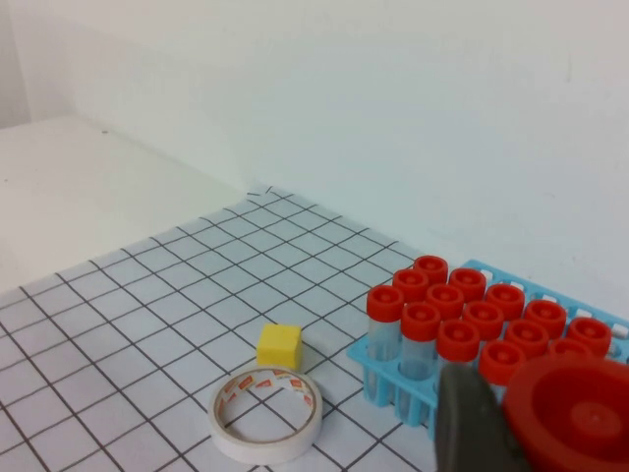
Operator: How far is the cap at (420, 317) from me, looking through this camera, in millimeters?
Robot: 426 millimeters
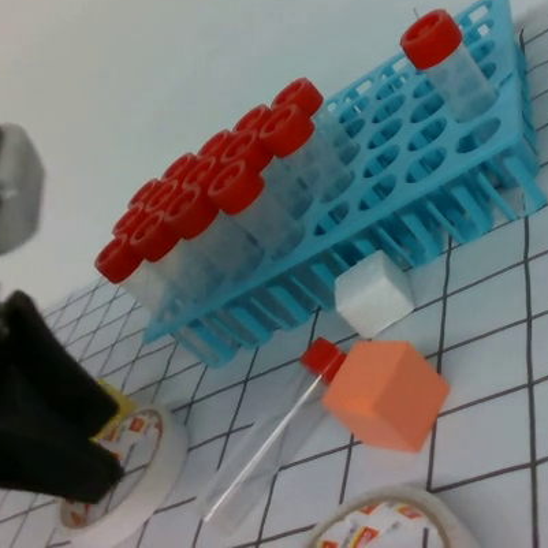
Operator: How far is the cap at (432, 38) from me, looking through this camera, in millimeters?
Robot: 406 millimeters
